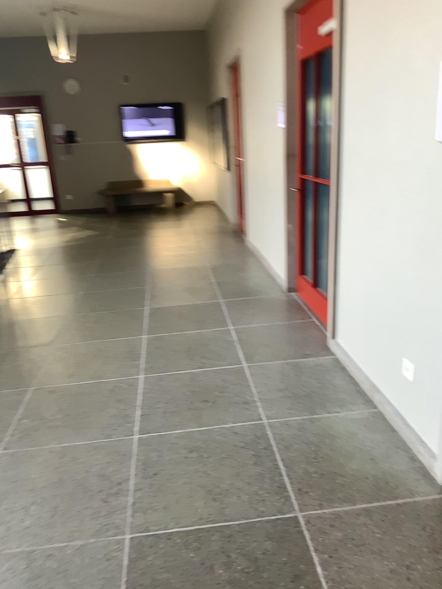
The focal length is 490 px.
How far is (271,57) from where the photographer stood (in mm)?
4508

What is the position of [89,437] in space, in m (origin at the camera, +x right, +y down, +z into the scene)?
(-0.69, 0.76, 2.57)

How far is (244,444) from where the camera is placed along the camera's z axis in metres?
2.45

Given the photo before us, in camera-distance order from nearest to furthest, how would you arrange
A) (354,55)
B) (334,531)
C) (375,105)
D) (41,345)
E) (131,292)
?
(334,531) → (375,105) → (354,55) → (41,345) → (131,292)

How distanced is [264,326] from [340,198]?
127 centimetres

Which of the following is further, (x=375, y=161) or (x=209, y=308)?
(x=209, y=308)

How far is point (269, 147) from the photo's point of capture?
4871mm

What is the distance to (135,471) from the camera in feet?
7.51

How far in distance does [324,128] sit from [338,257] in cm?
97

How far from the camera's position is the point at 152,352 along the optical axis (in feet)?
11.6

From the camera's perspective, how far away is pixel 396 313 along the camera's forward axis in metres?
2.42

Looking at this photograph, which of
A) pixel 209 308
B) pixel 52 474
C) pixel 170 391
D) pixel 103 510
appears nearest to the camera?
pixel 103 510

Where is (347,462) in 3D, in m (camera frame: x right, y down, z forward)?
(0.58, 0.79, 2.28)

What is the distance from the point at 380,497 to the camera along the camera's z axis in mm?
2053

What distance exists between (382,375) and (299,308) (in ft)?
5.32

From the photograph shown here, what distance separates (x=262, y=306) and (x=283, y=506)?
2.41 metres

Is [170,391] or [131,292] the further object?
[131,292]

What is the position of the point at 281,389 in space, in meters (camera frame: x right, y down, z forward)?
(0.35, 0.58, 2.94)

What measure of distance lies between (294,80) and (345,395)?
2658 mm

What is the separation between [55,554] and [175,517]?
0.47m

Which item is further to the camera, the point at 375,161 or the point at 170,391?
the point at 170,391

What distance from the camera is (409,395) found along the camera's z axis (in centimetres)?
233

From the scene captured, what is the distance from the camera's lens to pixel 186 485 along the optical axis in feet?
7.15
